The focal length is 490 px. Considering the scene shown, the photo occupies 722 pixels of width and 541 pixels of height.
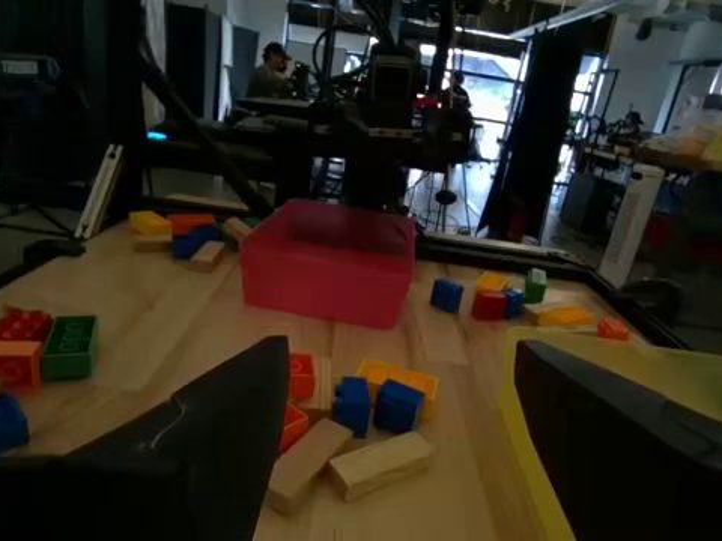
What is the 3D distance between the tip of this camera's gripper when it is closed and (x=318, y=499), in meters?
0.226

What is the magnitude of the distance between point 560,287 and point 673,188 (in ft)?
10.010

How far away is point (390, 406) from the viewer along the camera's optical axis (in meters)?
0.353

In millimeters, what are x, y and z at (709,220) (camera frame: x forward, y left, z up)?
(2840, -2035, 295)

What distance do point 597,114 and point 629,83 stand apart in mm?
417

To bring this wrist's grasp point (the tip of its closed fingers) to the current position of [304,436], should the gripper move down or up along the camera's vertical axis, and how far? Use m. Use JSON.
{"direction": "down", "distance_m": 0.093}

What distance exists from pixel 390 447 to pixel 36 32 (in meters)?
0.775

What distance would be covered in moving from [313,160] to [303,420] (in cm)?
82.4

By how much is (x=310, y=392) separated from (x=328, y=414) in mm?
20

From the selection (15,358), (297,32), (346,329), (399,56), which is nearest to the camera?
(15,358)

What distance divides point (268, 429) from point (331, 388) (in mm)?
298

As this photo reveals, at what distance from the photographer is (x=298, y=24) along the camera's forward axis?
13.971 ft

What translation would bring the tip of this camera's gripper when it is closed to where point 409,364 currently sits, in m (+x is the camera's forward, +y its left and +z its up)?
(0.354, -0.035, -0.070)

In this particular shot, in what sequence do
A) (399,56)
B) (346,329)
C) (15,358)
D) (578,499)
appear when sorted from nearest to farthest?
1. (578,499)
2. (15,358)
3. (346,329)
4. (399,56)

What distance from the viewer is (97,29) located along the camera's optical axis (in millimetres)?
703

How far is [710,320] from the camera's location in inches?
126.09

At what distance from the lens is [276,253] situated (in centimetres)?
49.1

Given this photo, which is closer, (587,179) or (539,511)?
(539,511)

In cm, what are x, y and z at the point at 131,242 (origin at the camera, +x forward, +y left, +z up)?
(64.9, 30.5, 3.7)

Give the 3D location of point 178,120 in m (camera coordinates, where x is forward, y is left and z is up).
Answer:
(0.695, 0.259, 0.212)

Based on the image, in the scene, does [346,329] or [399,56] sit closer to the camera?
[346,329]

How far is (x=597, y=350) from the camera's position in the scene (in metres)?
0.423

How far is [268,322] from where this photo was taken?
1.634 ft

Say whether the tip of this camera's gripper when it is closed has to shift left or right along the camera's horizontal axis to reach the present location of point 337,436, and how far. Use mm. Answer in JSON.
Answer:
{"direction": "left", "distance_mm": 27}

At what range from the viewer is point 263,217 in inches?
29.18

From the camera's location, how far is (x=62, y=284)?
509 millimetres

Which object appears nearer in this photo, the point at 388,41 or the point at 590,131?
the point at 388,41
